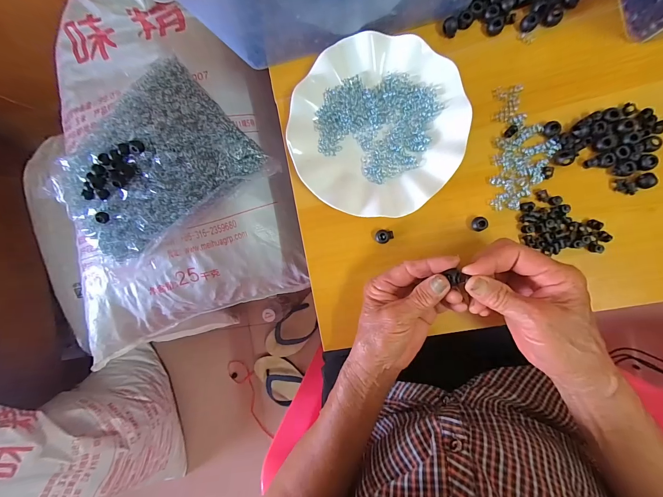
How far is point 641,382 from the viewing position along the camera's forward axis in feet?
1.230

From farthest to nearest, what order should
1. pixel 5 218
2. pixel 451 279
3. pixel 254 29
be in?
1. pixel 5 218
2. pixel 254 29
3. pixel 451 279

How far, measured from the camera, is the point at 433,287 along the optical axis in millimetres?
269

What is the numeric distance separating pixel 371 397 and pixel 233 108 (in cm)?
43.8

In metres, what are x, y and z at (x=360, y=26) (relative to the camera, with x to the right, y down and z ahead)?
(0.030, -0.227, 0.307)

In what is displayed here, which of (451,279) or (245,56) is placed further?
(245,56)

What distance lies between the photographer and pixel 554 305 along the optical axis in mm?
234

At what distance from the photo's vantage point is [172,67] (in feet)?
1.361

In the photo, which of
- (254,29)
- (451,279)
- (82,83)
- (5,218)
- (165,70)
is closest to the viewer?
(451,279)

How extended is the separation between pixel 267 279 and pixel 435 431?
0.311 metres

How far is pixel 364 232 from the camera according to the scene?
0.339 metres

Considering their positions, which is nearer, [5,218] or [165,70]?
[165,70]

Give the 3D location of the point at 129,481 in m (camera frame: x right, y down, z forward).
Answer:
(-0.478, 0.553, 0.712)

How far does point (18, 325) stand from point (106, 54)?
0.737 m

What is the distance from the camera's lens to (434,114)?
1.024 feet

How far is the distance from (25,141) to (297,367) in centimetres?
104.2

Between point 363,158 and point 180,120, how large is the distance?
250mm

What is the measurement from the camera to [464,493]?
0.253 m

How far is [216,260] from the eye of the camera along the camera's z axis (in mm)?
446

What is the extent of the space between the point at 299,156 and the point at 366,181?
79mm

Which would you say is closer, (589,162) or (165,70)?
(589,162)

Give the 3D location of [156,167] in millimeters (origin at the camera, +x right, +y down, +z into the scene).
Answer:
(-227, -104, 389)

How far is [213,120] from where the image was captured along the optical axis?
1.328 ft
